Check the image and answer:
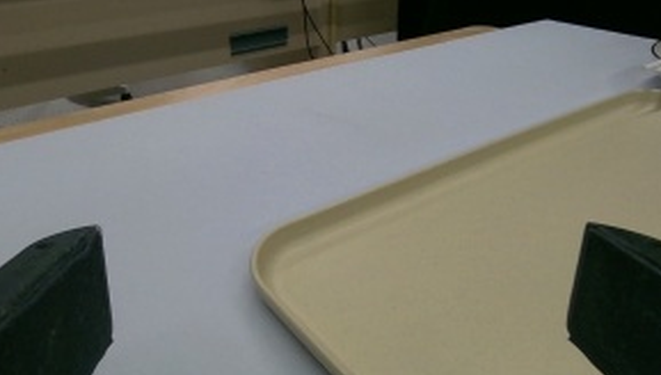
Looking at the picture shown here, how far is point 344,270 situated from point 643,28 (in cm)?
90.2

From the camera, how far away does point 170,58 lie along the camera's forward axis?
1.38m

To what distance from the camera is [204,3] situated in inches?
54.06

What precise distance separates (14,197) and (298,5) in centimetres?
139.6

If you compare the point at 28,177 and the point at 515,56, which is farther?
the point at 515,56

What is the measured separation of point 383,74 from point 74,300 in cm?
44.8

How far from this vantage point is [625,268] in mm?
84

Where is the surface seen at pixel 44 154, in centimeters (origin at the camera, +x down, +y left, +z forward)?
(-2.4, 20.4, 33.8)

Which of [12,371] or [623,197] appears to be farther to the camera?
[623,197]

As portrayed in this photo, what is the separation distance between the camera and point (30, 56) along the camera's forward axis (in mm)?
1152

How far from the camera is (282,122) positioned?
389 mm

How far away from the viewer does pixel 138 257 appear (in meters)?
0.24

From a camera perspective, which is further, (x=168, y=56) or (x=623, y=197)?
(x=168, y=56)

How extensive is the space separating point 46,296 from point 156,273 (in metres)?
0.17

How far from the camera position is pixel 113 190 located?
29.4 cm

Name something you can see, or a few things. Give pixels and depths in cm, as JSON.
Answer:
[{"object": "tray", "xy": [486, 284], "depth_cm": 22.5}]

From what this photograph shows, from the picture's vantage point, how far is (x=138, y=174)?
31.2cm

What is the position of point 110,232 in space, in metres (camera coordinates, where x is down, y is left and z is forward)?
(0.024, 0.118, 0.255)
